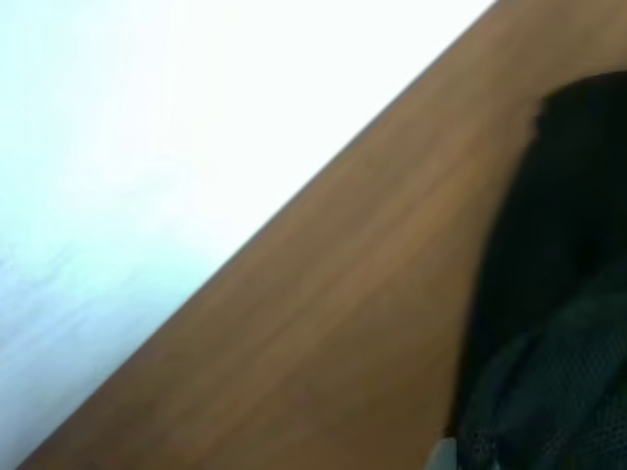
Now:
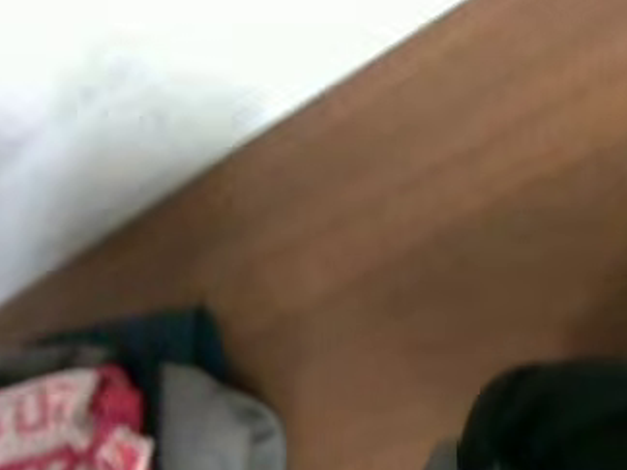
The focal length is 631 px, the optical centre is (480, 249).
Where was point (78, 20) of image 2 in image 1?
[5, 277]
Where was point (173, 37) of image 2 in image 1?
[76, 274]
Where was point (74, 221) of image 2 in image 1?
[6, 442]
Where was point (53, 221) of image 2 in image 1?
out of view
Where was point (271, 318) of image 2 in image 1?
[182, 469]
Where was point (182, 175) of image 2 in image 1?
[96, 380]
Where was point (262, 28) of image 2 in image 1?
[142, 254]
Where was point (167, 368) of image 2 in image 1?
out of view
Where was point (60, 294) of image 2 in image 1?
out of view
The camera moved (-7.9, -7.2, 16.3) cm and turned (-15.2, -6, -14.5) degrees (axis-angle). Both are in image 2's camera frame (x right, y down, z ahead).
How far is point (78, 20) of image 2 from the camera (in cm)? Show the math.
Match in image 1: (5, 277)
Lens distortion: too large to triangulate
Depth by eye: about 35.3 cm
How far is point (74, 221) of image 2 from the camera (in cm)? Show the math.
Match in image 1: (6, 442)
Lens distortion: too large to triangulate
Depth by eye: about 52.0 cm
